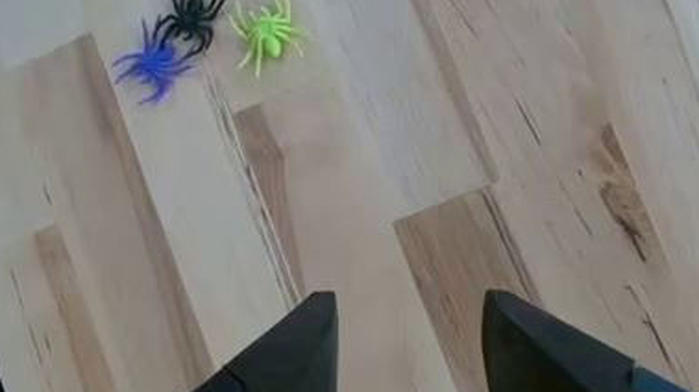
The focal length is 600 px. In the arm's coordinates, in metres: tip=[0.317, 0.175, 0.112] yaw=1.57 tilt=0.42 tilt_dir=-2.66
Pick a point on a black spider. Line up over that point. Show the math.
Black spider: at (191, 17)
Going straight down, the gripper lands at: (454, 266)
Offset right in the picture: about -0.105 m
Offset up in the picture: about 0.099 m
Picture right, in the arm's axes = (cos(yaw), sin(yaw)) = (cos(1.57), sin(1.57)) = (0.001, 1.000)
Picture up, in the arm's axes = (-sin(yaw), cos(yaw)) = (-1.000, 0.001)
Move = offset right * picture right + offset up * picture up = -0.105 * (0.001, 1.000) + 0.099 * (-1.000, 0.001) = (-0.099, -0.105) m
Goal = tip + move = (0.317, 0.175) + (-0.099, -0.105) = (0.218, 0.070) m
Distance to move = sqrt((-0.099)^2 + (-0.105)^2) = 0.144 m
Lined up to begin with (within 0.02 m)? 0.144 >= 0.02, so no
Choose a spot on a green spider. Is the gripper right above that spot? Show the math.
Green spider: at (269, 30)
Going straight down, the gripper lands at: (454, 266)
Offset right in the picture: about -0.072 m
Offset up in the picture: about 0.092 m
Picture right, in the arm's axes = (cos(yaw), sin(yaw)) = (cos(1.57), sin(1.57)) = (0.001, 1.000)
Picture up, in the arm's axes = (-sin(yaw), cos(yaw)) = (-1.000, 0.001)
Move = offset right * picture right + offset up * picture up = -0.072 * (0.001, 1.000) + 0.092 * (-1.000, 0.001) = (-0.092, -0.072) m
Goal = tip + move = (0.317, 0.175) + (-0.092, -0.072) = (0.225, 0.103) m
Distance to move = sqrt((-0.092)^2 + (-0.072)^2) = 0.117 m
Lined up (within 0.02 m)? 0.117 >= 0.02, so no
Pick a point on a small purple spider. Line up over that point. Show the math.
Small purple spider: at (158, 65)
Going straight down, the gripper lands at: (454, 266)
Offset right in the picture: about -0.120 m
Offset up in the picture: about 0.080 m
Picture right, in the arm's axes = (cos(yaw), sin(yaw)) = (cos(1.57), sin(1.57)) = (0.001, 1.000)
Picture up, in the arm's axes = (-sin(yaw), cos(yaw)) = (-1.000, 0.001)
Move = offset right * picture right + offset up * picture up = -0.120 * (0.001, 1.000) + 0.080 * (-1.000, 0.001) = (-0.080, -0.120) m
Goal = tip + move = (0.317, 0.175) + (-0.080, -0.120) = (0.237, 0.055) m
Distance to move = sqrt((-0.080)^2 + (-0.120)^2) = 0.144 m
Lined up to begin with (within 0.02 m)? 0.144 >= 0.02, so no
